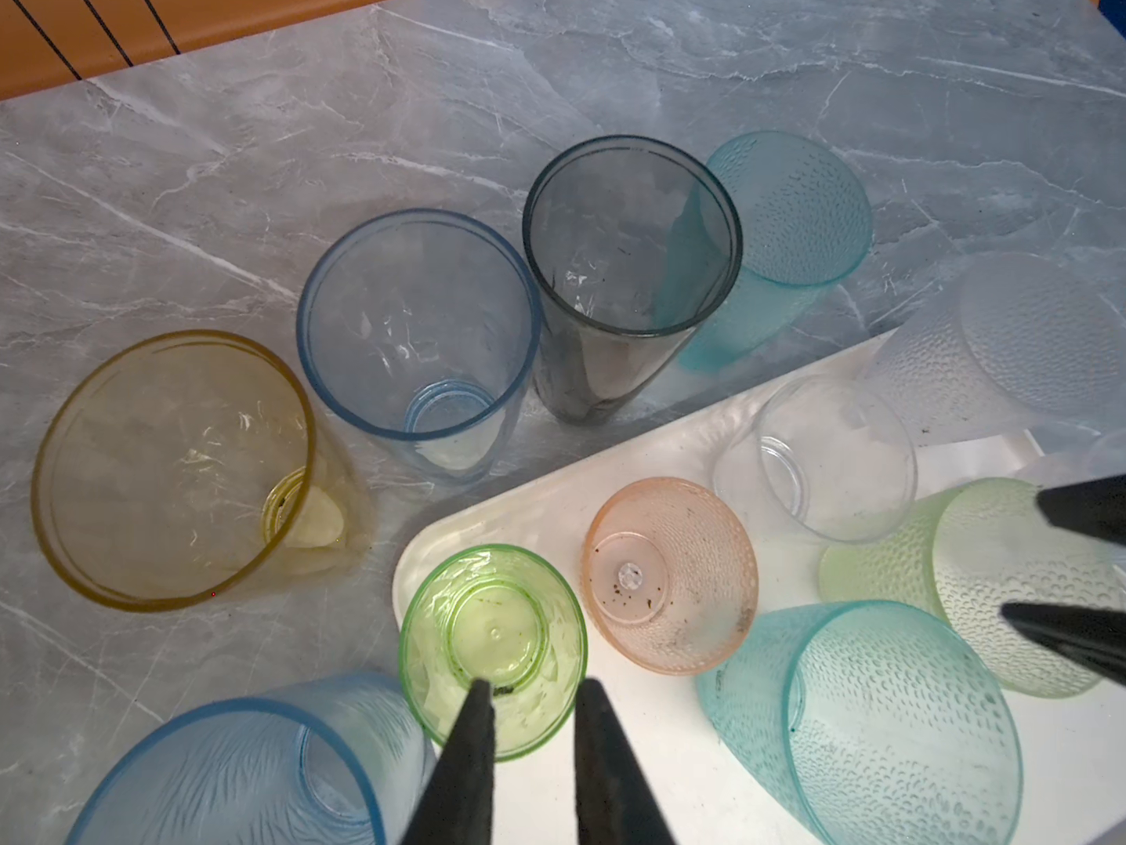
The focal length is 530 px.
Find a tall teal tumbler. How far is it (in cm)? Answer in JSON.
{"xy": [903, 780], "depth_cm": 20.4}
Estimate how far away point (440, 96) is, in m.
0.393
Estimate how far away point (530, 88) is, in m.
0.400
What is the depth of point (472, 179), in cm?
37.2
